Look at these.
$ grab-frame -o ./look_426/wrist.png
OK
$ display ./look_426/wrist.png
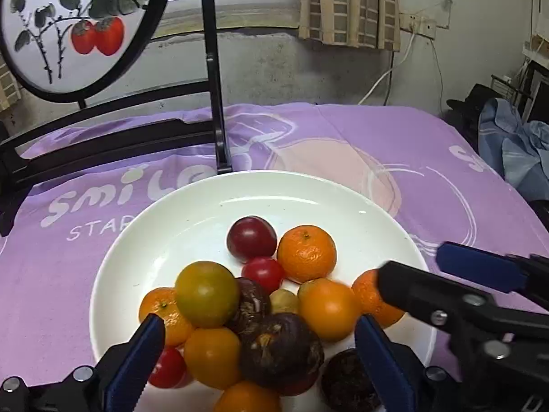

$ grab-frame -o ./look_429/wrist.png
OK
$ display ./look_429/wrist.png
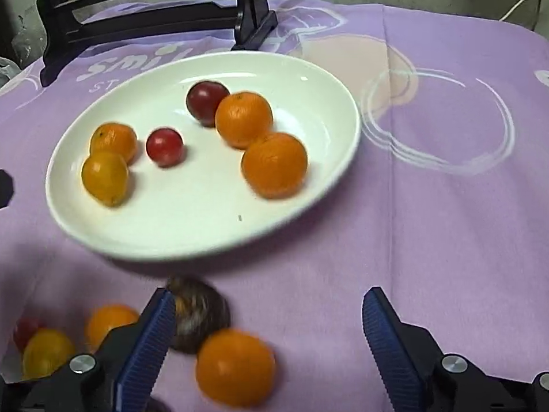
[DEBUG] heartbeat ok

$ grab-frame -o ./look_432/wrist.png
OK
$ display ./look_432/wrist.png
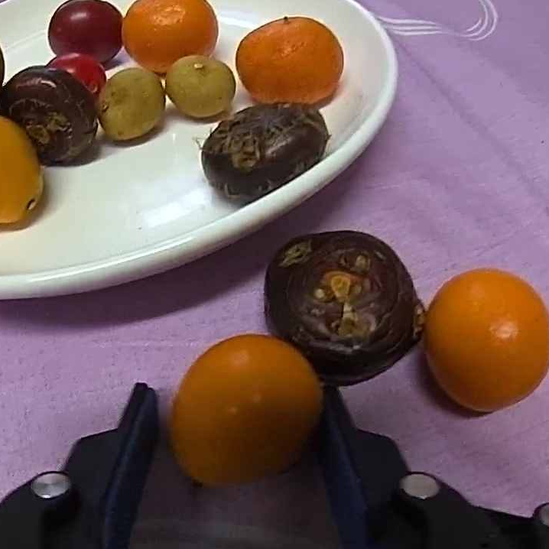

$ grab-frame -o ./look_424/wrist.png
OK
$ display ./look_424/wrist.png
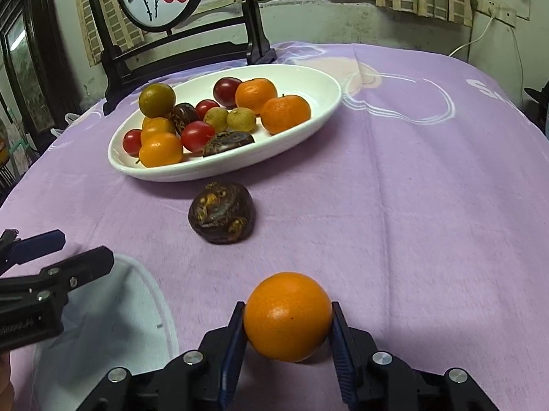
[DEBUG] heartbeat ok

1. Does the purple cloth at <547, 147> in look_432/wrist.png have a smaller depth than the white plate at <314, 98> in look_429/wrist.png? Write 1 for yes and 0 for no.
1
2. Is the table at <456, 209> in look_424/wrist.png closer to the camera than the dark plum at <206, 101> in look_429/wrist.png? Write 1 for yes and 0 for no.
1
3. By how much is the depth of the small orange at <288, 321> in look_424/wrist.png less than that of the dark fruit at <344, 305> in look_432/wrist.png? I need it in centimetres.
2.2 cm
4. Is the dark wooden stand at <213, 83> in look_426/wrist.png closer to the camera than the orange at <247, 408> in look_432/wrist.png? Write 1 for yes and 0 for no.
0
